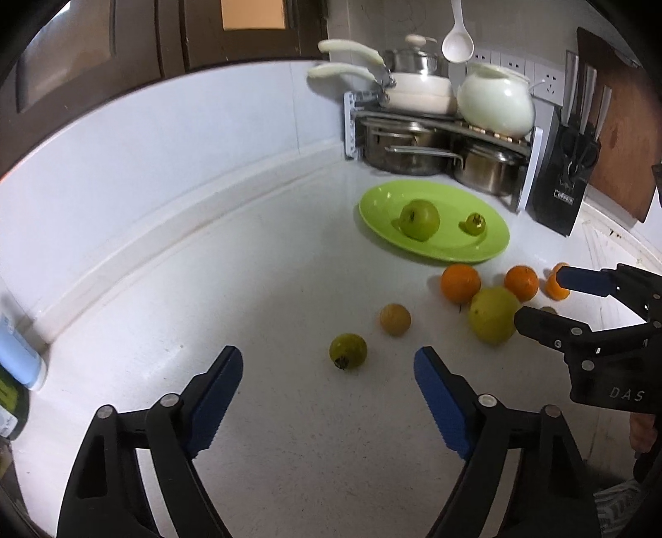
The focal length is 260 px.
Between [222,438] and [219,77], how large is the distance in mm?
452

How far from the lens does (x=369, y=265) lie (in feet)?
0.92

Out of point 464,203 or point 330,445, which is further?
point 464,203

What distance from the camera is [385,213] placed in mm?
344

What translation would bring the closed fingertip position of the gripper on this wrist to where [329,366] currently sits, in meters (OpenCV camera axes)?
(0.001, 0.033, 0.064)

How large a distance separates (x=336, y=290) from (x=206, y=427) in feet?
0.65

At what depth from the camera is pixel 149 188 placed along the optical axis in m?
0.28

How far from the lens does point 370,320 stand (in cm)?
22.5

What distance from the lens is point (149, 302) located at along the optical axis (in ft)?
0.83

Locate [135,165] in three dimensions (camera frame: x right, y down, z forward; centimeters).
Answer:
(-26.7, -16.0, 25.1)

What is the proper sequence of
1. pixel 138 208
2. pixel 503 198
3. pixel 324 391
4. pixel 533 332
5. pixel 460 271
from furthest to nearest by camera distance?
pixel 503 198, pixel 138 208, pixel 460 271, pixel 324 391, pixel 533 332

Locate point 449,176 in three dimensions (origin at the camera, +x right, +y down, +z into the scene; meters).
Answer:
(0.266, -0.229, 0.480)

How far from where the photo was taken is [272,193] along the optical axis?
437 millimetres

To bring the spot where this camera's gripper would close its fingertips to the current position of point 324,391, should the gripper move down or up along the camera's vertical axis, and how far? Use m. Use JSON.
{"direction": "down", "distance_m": 0.048}

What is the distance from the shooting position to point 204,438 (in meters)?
0.06

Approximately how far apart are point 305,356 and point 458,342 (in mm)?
134

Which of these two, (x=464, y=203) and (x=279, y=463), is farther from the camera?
(x=464, y=203)

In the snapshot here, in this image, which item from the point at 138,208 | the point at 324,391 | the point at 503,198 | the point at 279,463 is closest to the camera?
the point at 279,463

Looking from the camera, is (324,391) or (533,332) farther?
(324,391)

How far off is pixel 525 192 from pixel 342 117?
0.42m

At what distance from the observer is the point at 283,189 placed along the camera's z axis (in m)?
0.45

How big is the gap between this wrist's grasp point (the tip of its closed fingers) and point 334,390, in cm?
6.8

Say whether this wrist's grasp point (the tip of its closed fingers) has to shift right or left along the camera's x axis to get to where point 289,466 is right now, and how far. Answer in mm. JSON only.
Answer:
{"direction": "left", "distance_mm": 26}

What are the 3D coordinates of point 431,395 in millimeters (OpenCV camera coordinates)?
(40, 45, 86)

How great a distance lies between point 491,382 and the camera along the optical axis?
16.7 cm

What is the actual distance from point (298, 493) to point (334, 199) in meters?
0.39

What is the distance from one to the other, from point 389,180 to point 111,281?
1.678ft
